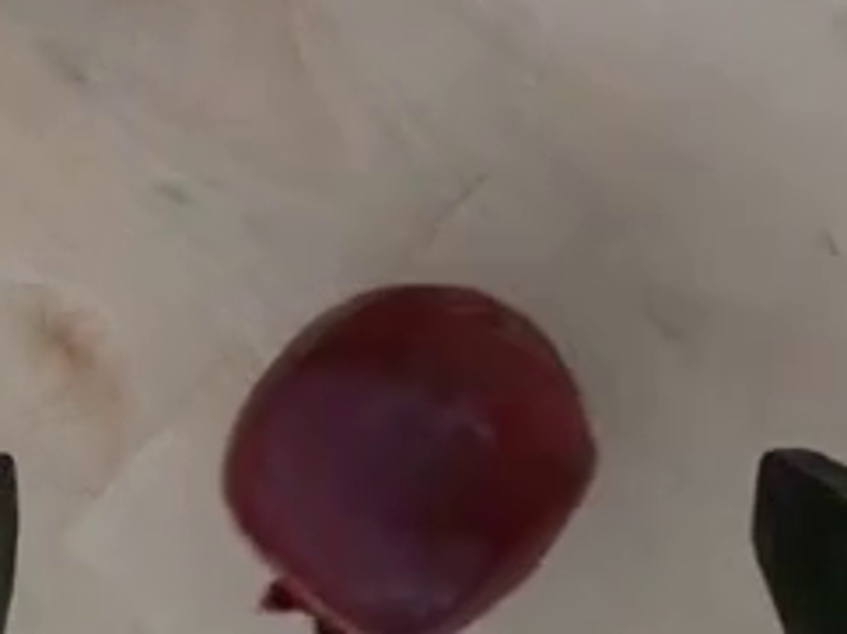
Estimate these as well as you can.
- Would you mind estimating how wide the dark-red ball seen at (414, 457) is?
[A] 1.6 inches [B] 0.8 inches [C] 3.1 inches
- [A]
